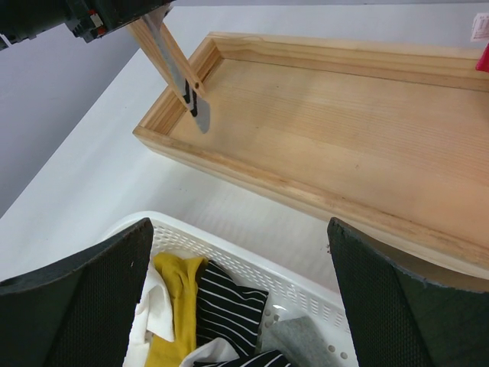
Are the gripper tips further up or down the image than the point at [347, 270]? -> Up.
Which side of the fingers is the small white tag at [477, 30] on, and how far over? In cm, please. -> 23.2 cm to the right.
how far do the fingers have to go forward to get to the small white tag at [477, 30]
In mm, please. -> Approximately 219 mm.
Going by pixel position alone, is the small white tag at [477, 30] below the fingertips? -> No.
